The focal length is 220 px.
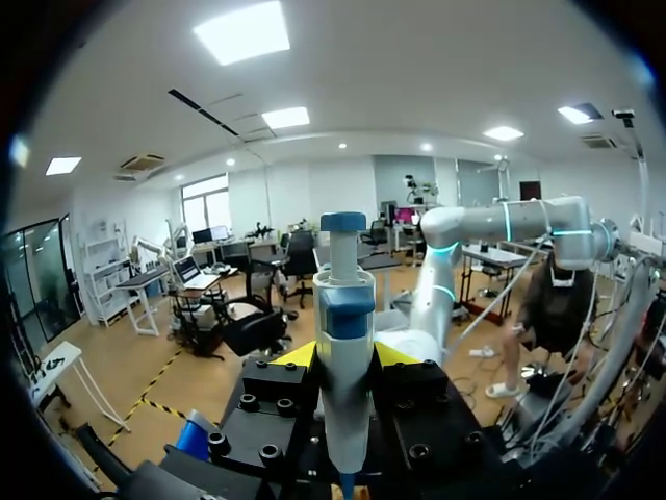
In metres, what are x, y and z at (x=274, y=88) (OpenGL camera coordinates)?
(-0.721, 1.787, -1.683)

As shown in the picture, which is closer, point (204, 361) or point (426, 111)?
point (204, 361)

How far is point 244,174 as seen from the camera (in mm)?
4825

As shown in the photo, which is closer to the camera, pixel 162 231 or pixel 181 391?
pixel 181 391

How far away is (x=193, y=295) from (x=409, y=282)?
3104 mm

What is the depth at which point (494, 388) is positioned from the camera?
3.645 feet

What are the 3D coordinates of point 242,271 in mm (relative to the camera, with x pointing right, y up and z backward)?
(-2366, -247, -4811)

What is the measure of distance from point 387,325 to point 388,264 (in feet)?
1.841

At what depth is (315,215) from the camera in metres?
5.198

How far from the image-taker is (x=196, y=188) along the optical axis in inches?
189.50

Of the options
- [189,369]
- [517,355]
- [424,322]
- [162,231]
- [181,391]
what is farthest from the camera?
[162,231]

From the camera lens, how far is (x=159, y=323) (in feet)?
7.708

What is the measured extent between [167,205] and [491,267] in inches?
285.67

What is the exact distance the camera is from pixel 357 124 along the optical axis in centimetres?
313.7

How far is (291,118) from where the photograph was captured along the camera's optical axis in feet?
8.185

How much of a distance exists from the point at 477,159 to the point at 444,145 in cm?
200.2

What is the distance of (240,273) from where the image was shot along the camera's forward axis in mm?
4744

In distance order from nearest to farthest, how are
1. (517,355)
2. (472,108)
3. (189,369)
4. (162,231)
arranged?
1. (517,355)
2. (189,369)
3. (472,108)
4. (162,231)

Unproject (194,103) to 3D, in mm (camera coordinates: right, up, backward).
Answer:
(-1555, 1632, -1446)

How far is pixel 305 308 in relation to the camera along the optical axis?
2879 millimetres

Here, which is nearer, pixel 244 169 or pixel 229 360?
pixel 229 360

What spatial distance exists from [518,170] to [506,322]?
5.508m

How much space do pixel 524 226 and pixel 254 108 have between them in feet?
9.408
